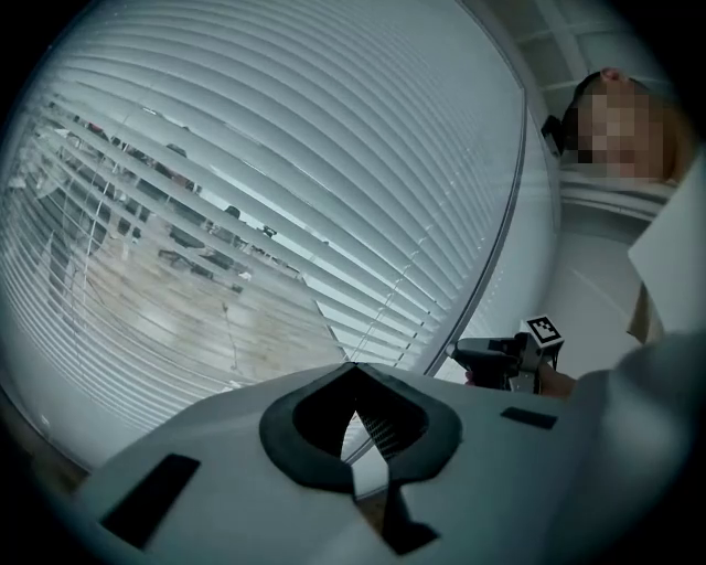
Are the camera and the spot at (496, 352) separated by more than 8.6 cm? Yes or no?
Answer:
yes
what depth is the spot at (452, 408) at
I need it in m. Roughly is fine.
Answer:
0.05 m
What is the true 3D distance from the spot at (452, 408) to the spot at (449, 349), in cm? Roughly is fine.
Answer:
27 cm
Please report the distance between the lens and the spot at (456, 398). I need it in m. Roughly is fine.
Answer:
0.05 m
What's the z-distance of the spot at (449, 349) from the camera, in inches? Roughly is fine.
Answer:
10 in
